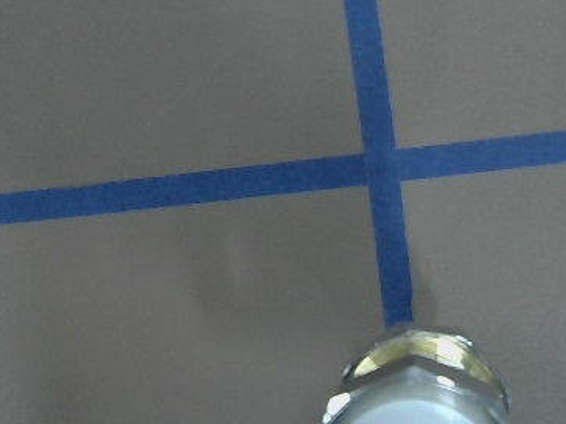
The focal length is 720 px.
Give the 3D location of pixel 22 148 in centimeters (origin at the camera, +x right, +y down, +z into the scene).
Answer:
(-8.1, -2.0, 23.7)

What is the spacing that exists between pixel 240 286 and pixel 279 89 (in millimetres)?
64

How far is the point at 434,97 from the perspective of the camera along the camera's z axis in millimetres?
214

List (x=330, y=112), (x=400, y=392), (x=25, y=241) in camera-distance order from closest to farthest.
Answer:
(x=400, y=392) < (x=330, y=112) < (x=25, y=241)

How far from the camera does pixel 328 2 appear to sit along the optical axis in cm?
21.4

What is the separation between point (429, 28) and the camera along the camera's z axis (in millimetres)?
211

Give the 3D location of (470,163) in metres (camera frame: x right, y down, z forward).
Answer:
(0.057, -0.015, 0.216)

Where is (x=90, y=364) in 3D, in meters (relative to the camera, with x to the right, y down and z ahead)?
(-0.062, 0.049, 0.247)

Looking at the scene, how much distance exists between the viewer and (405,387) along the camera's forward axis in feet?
0.526

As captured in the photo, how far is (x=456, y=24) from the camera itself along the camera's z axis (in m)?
0.209

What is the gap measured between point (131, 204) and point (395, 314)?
90 mm

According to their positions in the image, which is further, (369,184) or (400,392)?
(369,184)

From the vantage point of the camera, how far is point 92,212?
237 millimetres

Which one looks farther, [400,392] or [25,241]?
[25,241]

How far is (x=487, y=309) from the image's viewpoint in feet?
0.735

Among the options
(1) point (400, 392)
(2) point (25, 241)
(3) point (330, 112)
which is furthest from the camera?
(2) point (25, 241)

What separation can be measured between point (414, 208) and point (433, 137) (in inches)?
0.91

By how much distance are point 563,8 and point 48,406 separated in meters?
0.207

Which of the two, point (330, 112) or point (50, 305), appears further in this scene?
point (50, 305)

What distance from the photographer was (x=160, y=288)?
23.9cm

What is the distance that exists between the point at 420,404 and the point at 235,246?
0.311ft

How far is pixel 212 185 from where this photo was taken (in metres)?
0.230

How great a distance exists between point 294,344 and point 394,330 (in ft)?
0.107
